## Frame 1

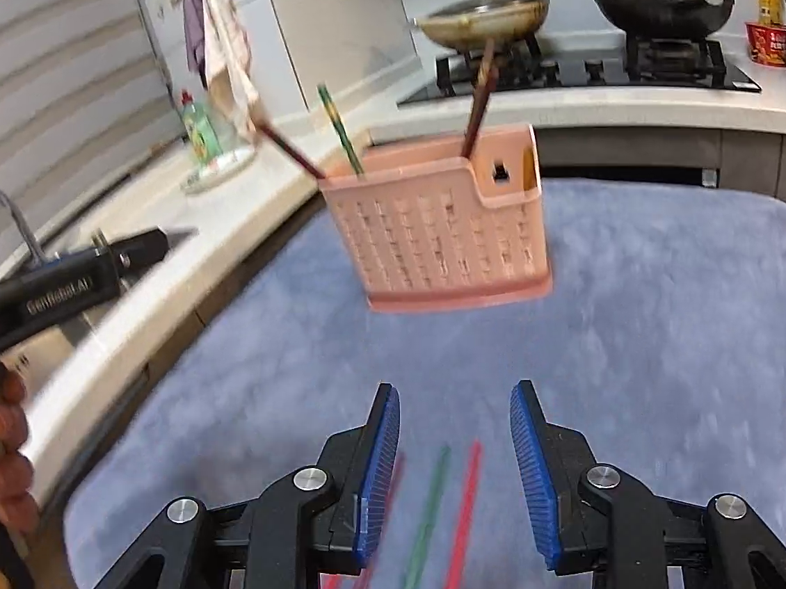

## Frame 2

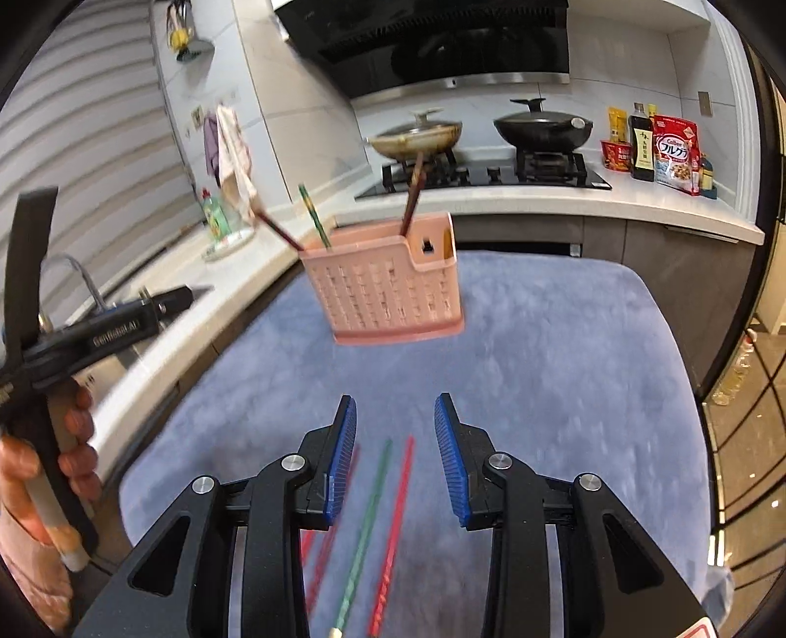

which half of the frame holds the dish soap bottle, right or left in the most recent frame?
left
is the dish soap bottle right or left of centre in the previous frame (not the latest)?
left
